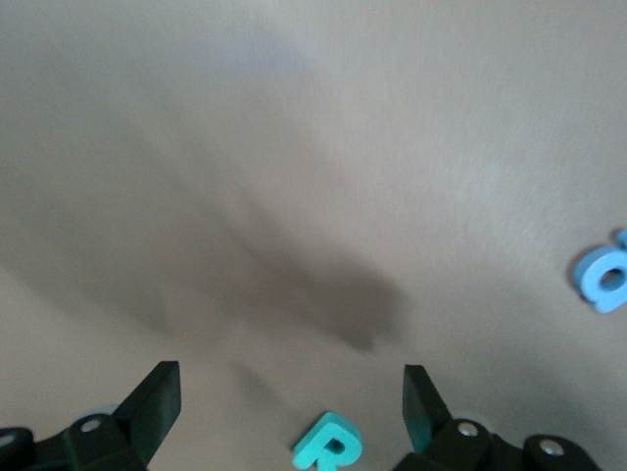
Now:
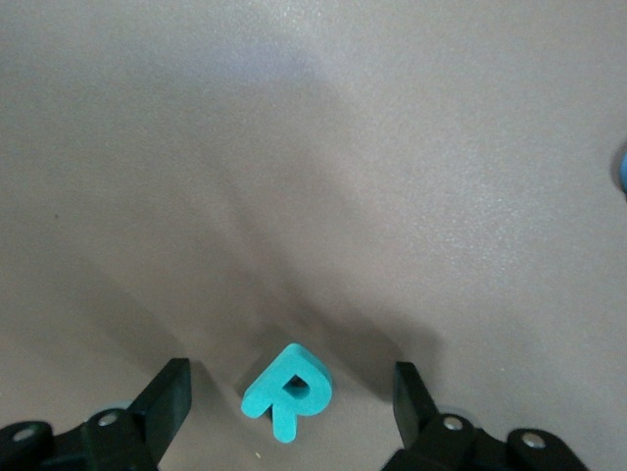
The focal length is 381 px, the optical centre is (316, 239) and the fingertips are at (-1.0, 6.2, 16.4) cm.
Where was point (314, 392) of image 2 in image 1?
[349, 449]
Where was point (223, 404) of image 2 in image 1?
[277, 459]
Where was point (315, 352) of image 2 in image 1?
[347, 417]
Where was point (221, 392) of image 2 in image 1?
[275, 448]
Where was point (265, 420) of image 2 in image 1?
[311, 469]
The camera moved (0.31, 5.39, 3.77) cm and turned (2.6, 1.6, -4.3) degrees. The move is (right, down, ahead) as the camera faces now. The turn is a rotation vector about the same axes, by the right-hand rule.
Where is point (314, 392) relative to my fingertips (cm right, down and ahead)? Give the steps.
Match in image 1: (349, 449)
Lens distortion: small
Without the rotation = (349, 449) rotated by (-2.6, -1.6, 4.3) degrees = (322, 473)
Disparity in y = 473 - 392 = 81 px
Pixels from centre = 473 - 239 = 234 px
Depth = (focal length * move down - pixels from centre * move ahead) / disparity = (381 * 5.39 - 234 * 3.77) / 81 = (2053.59 - 882.18) / 81 = 1171.41 / 81 = 14.5 cm
Right of the camera = (x - centre x) * depth / focal length = (314 - 316) * 14.5 / 381 = -0.1 cm
Down from the camera = (y - centre y) * depth / focal length = (392 - 239) * 14.5 / 381 = 5.8 cm
From the fingertips = (right, down, depth) - fingertips = (-0.1, 5.8, 14.5) - (-1.0, 6.2, 16.4) = (0.9, -0.4, -1.9) cm
Between the fingers? yes
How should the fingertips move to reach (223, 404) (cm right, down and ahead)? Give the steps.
Match in image 1: (277, 459)
Lens distortion: small
Without the rotation = (277, 459) rotated by (-2.6, -1.6, 4.3) degrees = (247, 479)
Disparity in y = 479 - 404 = 75 px
Pixels from centre = 479 - 239 = 240 px
Depth = (focal length * move down - pixels from centre * move ahead) / disparity = (381 * 5.39 - 240 * 3.77) / 75 = (2053.59 - 904.8) / 75 = 1148.79 / 75 = 15.3 cm
Right of the camera = (x - centre x) * depth / focal length = (223 - 316) * 15.3 / 381 = -3.7 cm
Down from the camera = (y - centre y) * depth / focal length = (404 - 239) * 15.3 / 381 = 6.6 cm
From the fingertips = (right, down, depth) - fingertips = (-3.7, 6.6, 15.3) - (-1.0, 6.2, 16.4) = (-2.7, 0.4, -1.1) cm
Between the fingers? maybe
